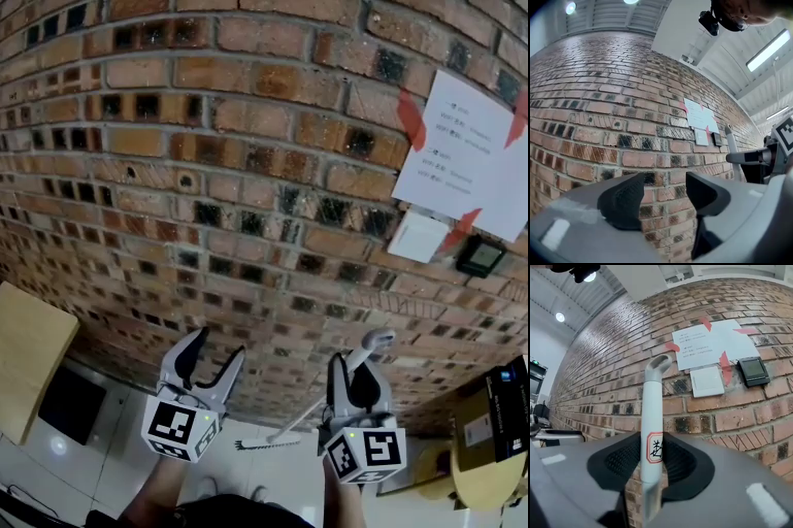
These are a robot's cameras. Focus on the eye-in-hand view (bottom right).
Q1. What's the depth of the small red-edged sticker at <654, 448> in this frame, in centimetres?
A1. Approximately 9.4 centimetres

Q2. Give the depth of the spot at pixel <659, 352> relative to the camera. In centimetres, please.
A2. Approximately 35.2 centimetres

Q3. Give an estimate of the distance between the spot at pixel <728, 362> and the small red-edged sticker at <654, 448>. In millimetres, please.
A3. Approximately 309 millimetres

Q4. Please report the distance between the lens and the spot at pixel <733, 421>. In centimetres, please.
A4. Approximately 20.6 centimetres

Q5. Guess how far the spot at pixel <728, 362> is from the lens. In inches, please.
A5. Approximately 9.5 inches

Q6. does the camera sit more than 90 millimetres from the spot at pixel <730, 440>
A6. Yes

